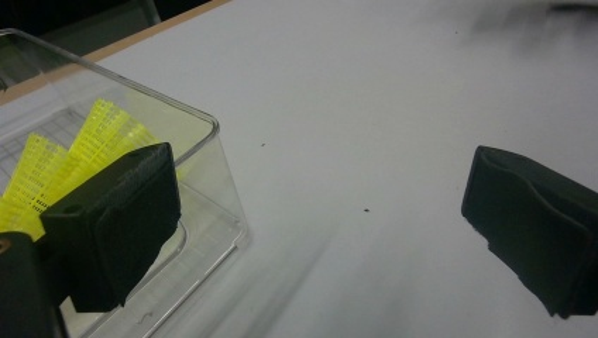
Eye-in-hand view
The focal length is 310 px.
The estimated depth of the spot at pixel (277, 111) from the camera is 27 cm.
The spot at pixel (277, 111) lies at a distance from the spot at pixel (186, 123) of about 13 cm.
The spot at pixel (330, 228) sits 18 cm from the camera.
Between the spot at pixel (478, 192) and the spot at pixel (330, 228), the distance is 10 cm.
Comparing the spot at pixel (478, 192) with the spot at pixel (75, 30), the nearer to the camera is the spot at pixel (478, 192).
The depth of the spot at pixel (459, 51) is 32 cm.
